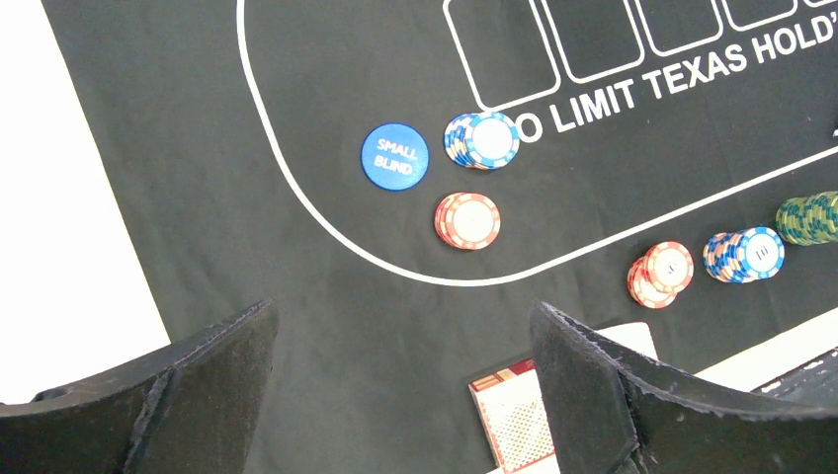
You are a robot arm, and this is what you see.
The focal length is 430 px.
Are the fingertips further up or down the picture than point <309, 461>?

up

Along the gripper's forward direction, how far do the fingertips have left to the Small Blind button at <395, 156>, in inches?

approx. 6.6 in

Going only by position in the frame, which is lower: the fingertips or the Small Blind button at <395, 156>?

the fingertips

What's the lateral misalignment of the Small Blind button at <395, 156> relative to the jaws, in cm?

left by 1.3 cm

